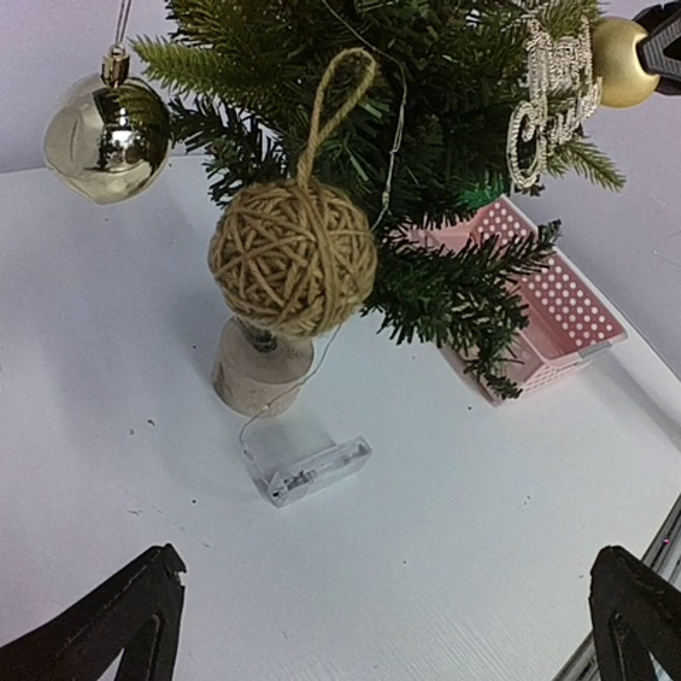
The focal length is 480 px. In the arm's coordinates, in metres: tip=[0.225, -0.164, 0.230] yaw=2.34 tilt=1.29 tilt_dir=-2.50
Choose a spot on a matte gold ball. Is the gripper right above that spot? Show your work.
Matte gold ball: at (627, 85)
Spot straight below the gripper: (237, 671)
Offset right in the image ≈ 0.104 m
Offset up in the image ≈ 0.231 m
Image right, in the arm's axes = (cos(yaw), sin(yaw)) = (cos(2.34), sin(2.34)) = (-0.696, 0.718)
Image up, in the arm's axes = (-sin(yaw), cos(yaw)) = (-0.718, -0.696)
Move = offset right × image right + offset up × image up = 0.104 × (-0.696, 0.718) + 0.231 × (-0.718, -0.696) = (-0.238, -0.086) m
Goal = tip + move = (0.225, -0.164) + (-0.238, -0.086) = (-0.013, -0.250) m
Distance to move = √((-0.238)² + (-0.086)²) = 0.253 m
Lined up (within 0.02 m)? 0.253 ≥ 0.02, so no
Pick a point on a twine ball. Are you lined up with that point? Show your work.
Twine ball: at (294, 254)
Spot straight below the gripper: (237, 671)
Offset right in the image ≈ -0.036 m (as if seen from straight overhead; perspective puts the point's pixel right of the landing spot)
Offset up in the image ≈ 0.084 m
Image right, in the arm's axes = (cos(yaw), sin(yaw)) = (cos(2.34), sin(2.34)) = (-0.696, 0.718)
Image up, in the arm's axes = (-sin(yaw), cos(yaw)) = (-0.718, -0.696)
Move = offset right × image right + offset up × image up = -0.036 × (-0.696, 0.718) + 0.084 × (-0.718, -0.696) = (-0.035, -0.084) m
Goal = tip + move = (0.225, -0.164) + (-0.035, -0.084) = (0.190, -0.248) m
Distance to move = √((-0.035)² + (-0.084)²) = 0.091 m
Lined up (within 0.02 m)? 0.091 ≥ 0.02, so no
